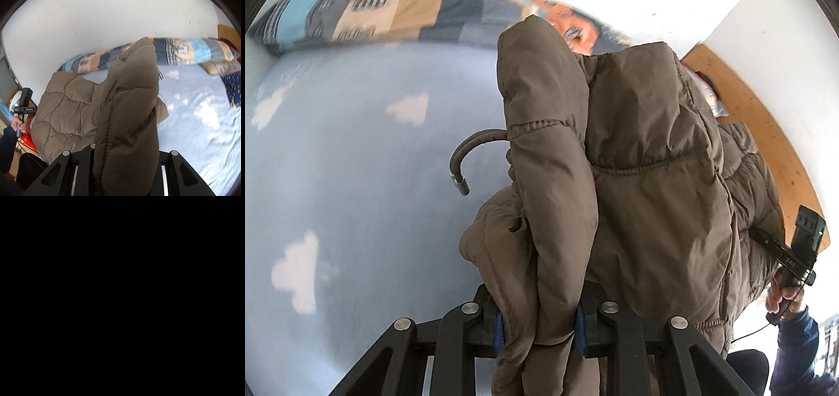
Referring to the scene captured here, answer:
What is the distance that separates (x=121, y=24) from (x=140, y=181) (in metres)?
1.193

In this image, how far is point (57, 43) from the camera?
2.744 feet

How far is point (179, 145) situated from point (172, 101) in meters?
0.174

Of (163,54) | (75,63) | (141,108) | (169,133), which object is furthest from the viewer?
(75,63)

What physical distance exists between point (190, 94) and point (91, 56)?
901mm

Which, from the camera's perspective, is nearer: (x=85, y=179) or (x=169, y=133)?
(x=85, y=179)

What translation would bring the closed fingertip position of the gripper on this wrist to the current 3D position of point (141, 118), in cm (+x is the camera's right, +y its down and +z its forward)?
(1.8, -2.5, -5.6)

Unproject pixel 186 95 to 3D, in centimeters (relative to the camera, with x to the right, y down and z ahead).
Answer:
(27.6, -3.4, 30.2)

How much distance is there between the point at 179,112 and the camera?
0.875ft

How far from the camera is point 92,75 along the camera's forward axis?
771 mm

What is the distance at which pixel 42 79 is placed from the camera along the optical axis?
0.784 m

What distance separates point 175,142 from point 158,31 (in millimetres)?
1013

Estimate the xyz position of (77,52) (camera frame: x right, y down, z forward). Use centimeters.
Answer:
(-61.9, -77.4, 113.6)

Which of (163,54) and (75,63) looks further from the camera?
(75,63)

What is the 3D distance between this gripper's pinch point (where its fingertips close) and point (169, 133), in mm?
186

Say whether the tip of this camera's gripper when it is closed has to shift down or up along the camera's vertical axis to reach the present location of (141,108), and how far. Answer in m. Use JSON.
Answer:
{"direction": "up", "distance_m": 0.033}

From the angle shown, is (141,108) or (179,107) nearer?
(141,108)

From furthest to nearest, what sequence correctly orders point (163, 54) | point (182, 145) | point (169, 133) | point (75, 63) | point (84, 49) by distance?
point (84, 49) > point (75, 63) > point (163, 54) > point (169, 133) > point (182, 145)

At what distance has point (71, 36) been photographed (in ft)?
3.225

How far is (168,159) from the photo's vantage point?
62mm

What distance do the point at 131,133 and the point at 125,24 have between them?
1.135 metres

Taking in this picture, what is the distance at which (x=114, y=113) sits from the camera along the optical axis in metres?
0.082

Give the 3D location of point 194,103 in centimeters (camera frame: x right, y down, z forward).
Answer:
(28.2, -0.1, 26.1)

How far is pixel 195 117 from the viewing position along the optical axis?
22.5cm

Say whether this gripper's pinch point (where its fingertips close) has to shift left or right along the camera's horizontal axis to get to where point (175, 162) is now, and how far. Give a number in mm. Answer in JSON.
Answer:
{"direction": "right", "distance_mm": 42}

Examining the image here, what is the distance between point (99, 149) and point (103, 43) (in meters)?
1.295

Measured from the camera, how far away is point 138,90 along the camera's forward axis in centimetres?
8.4
